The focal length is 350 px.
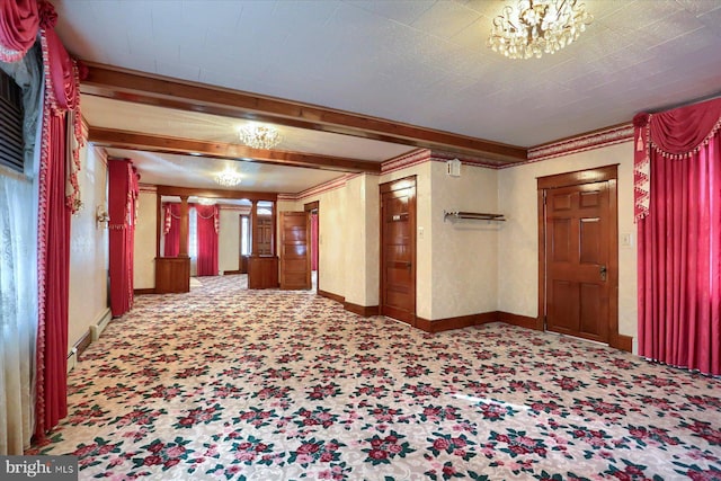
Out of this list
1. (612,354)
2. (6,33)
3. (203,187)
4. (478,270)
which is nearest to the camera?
(6,33)

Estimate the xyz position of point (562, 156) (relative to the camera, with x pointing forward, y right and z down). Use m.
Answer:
(4.83, 2.77, -1.16)

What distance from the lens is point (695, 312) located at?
351 centimetres

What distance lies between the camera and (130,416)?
2.58 metres

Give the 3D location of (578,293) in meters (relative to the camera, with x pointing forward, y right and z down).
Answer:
(4.66, 2.88, 0.70)

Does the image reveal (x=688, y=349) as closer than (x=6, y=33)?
No

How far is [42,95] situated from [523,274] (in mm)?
5643

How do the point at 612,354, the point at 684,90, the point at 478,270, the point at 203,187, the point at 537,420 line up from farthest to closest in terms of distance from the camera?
the point at 203,187, the point at 478,270, the point at 612,354, the point at 684,90, the point at 537,420

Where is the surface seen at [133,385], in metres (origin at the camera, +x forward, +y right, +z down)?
(3.10, -2.00, 1.28)

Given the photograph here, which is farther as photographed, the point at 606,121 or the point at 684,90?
the point at 606,121

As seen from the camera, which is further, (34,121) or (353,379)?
(353,379)

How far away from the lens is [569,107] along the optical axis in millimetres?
3643

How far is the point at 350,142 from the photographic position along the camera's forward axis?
16.1 feet

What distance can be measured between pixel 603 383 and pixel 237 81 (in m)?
4.21

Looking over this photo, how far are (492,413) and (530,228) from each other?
340cm

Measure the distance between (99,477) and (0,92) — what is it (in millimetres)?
2249

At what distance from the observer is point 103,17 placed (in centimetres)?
217

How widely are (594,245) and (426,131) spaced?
258 centimetres

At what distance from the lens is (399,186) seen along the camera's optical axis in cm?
576

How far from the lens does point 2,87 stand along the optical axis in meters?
2.09

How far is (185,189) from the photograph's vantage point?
8.70 metres

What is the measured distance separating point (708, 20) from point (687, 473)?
2.70m

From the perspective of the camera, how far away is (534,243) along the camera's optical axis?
205 inches
